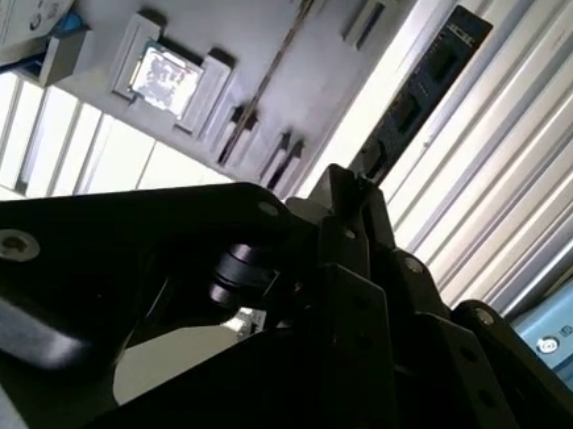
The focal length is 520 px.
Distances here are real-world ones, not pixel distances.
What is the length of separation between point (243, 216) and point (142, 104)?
26.6 cm

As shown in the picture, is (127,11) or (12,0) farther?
(127,11)

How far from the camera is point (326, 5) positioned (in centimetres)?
30.8

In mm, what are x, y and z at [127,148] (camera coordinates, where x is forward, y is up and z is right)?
(372, 46, -110)

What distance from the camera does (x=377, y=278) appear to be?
121mm

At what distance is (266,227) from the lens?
0.103m

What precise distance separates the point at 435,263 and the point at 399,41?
17.0cm

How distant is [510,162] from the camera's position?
1.148 ft

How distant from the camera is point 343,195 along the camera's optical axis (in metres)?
0.142

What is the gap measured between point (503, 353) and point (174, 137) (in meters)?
0.291

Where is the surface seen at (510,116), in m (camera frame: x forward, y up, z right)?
(0.334, 0.065, 0.148)

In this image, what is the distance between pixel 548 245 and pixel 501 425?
346 mm

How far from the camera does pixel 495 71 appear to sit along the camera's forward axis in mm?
322

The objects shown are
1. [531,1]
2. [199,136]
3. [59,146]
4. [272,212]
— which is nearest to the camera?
[272,212]

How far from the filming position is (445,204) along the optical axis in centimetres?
36.9

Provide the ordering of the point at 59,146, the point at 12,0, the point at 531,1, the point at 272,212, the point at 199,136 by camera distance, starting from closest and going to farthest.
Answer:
the point at 272,212, the point at 12,0, the point at 531,1, the point at 199,136, the point at 59,146

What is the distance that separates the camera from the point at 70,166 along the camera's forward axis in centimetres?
38.3

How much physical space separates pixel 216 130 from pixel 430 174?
14.9cm

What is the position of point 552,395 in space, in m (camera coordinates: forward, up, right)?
(0.094, -0.034, 0.050)

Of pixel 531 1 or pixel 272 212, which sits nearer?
pixel 272 212

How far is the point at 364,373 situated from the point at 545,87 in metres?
0.311

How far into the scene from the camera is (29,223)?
7.9 cm

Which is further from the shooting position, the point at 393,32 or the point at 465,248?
the point at 465,248
